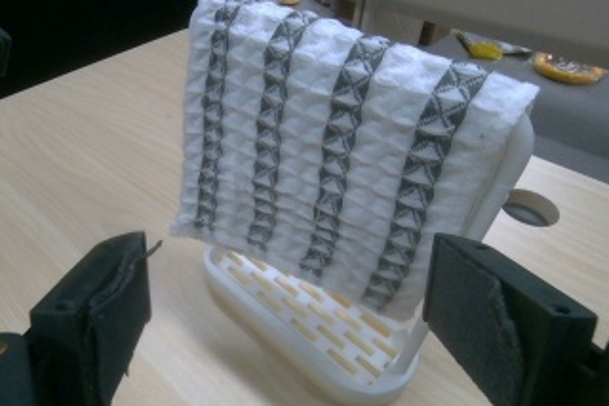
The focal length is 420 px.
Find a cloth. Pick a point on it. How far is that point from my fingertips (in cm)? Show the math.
Where the fingertips would meet: pixel (281, 252), depth ≈ 11.2 cm
Cloth: pixel (349, 128), depth ≈ 15.8 cm
Ahead = object depth - fingertip depth = 15.8 - 11.2 = 4.6 cm
Right of the fingertips ≈ 2.9 cm
Down from the fingertips ≈ -4.5 cm
Total distance = sqrt(ahead^2 + right^2 + down^2) = sqrt(4.6^2 + 2.9^2 + (-4.5)^2) = 7.1 cm
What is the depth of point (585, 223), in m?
0.355
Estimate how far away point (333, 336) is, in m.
0.271
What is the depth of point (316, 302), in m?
0.290
